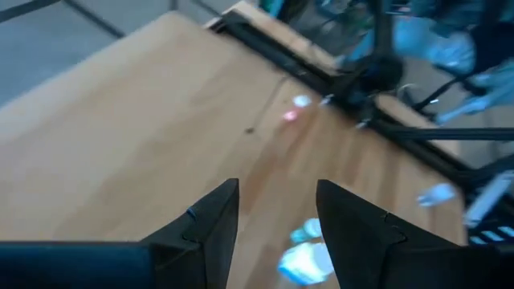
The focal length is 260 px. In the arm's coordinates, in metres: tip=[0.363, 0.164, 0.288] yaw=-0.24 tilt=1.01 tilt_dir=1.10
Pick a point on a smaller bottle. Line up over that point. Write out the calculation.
Smaller bottle: pixel (307, 232)
Spot straight below the gripper: (211, 264)
Error right in the picture ~ 0.156 m
Error up in the picture ~ 0.074 m
Picture right, in the arm's axes = (cos(yaw), sin(yaw)) = (cos(-0.24), sin(-0.24)) = (0.971, -0.238)
Picture up, in the arm's axes = (-sin(yaw), cos(yaw)) = (0.238, 0.971)
Move = error right * picture right + error up * picture up = 0.156 * (0.971, -0.238) + 0.074 * (0.238, 0.971) = (0.169, 0.035) m
Target = tip + move = (0.363, 0.164) + (0.169, 0.035) = (0.532, 0.199) m
Length of the move = sqrt(0.169**2 + 0.035**2) = 0.173 m
Lined up before the move (within 0.02 m)? 0.173 >= 0.02, so no
